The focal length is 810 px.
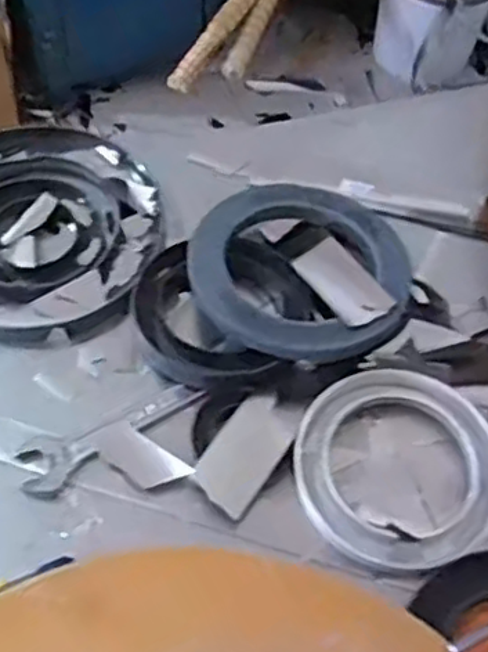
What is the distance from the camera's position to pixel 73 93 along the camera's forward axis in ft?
5.414

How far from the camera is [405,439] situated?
0.539 m

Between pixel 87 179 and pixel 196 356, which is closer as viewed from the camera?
pixel 196 356

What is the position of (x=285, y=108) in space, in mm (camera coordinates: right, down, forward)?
(89, -464, 1738)

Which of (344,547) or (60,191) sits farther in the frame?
(60,191)

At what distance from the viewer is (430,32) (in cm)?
176.1

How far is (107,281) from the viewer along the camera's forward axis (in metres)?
0.593

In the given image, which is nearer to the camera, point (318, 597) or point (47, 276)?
point (318, 597)

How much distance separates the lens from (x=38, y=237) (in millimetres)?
614

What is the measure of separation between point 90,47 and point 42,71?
4.70 inches

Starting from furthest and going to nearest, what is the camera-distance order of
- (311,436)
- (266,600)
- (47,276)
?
(47,276) → (311,436) → (266,600)

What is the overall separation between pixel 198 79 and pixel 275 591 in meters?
1.368

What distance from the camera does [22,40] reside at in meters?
1.591

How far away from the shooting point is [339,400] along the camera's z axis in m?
0.540

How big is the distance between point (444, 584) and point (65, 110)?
1.414 meters

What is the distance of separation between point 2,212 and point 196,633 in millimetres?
356

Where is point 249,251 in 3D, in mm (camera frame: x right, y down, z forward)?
(4, -56, 604)

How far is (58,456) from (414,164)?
423mm

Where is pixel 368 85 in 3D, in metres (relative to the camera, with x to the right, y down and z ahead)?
(0.281, -0.543, 1.837)

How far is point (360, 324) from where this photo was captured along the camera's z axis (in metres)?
0.540

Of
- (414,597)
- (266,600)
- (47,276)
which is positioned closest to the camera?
(266,600)

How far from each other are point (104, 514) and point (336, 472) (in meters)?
0.151

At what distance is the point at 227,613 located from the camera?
419 mm
